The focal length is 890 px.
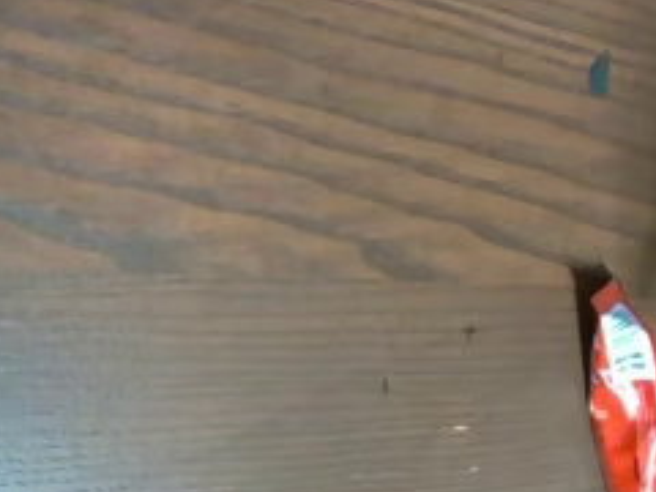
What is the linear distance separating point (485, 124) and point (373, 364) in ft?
0.296

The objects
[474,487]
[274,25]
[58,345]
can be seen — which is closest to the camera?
[58,345]

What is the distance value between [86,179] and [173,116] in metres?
0.030

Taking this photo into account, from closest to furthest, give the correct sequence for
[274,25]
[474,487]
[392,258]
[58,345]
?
[58,345]
[274,25]
[392,258]
[474,487]

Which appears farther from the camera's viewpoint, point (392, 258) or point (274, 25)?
point (392, 258)

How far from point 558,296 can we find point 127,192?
0.552 feet

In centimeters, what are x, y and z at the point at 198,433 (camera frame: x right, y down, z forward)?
(-3.9, 5.7, 26.7)

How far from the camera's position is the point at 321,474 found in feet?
0.952

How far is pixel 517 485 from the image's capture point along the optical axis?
0.333m

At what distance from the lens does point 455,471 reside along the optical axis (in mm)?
317

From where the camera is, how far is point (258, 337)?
273 millimetres

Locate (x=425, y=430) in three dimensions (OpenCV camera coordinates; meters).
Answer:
(0.034, 0.065, 0.309)

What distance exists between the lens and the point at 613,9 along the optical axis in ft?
1.074

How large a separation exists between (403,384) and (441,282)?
37mm

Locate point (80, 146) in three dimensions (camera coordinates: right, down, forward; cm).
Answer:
(-6.6, -2.7, 24.0)

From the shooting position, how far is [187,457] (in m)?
0.266

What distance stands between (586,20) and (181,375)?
0.190 m

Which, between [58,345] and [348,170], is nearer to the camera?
[58,345]

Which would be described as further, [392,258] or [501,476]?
[501,476]

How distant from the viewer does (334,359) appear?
28.8 cm

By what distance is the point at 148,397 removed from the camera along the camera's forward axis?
10.17 inches

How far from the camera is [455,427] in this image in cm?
31.5
